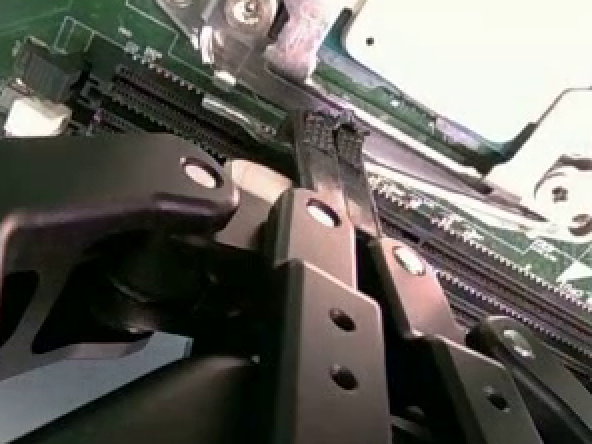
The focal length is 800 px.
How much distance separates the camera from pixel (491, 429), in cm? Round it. 9 cm
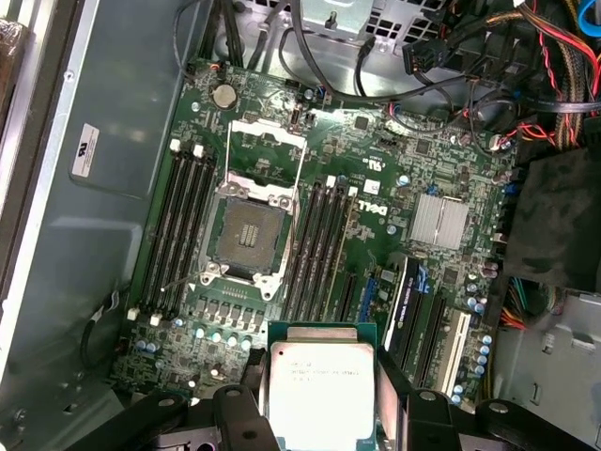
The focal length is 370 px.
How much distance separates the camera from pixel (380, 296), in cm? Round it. 29 cm
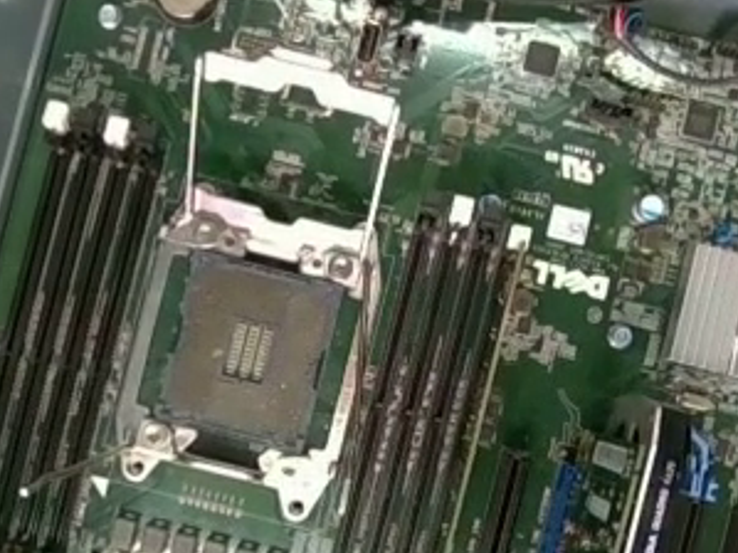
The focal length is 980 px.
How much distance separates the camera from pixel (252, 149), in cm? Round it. 34 cm
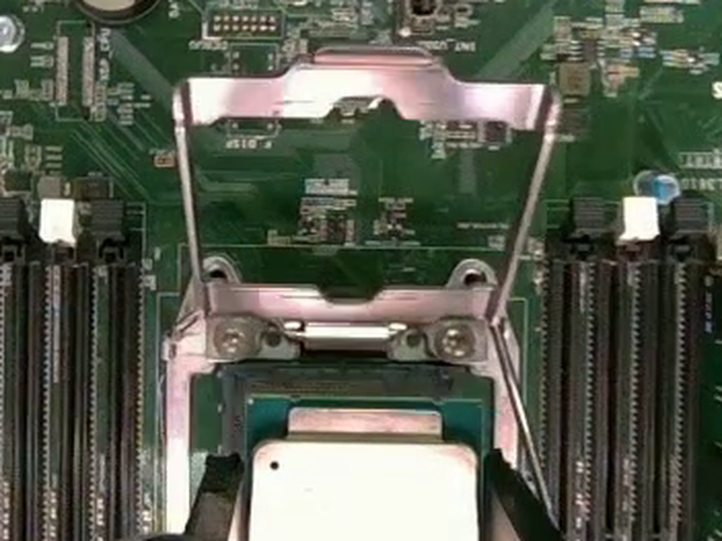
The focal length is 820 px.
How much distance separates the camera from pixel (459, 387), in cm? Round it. 16 cm
